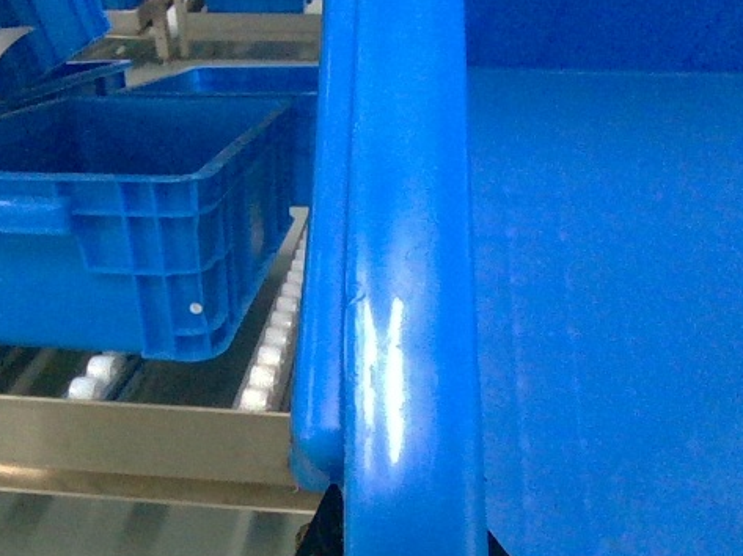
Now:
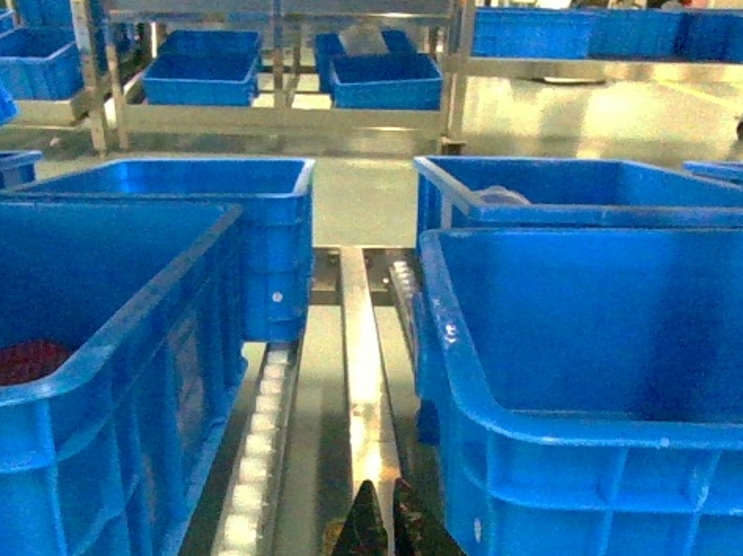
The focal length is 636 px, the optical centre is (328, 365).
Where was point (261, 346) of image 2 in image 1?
[305, 209]
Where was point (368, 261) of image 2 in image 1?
hidden
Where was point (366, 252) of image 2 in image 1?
hidden
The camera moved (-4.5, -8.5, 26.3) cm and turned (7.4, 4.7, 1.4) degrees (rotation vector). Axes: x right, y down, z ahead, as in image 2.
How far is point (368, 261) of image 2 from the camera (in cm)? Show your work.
Match in image 1: hidden, so can't triangulate
Depth ≈ 105.6 cm
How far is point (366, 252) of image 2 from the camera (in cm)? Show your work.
Match in image 1: hidden, so can't triangulate
Depth ≈ 107.8 cm
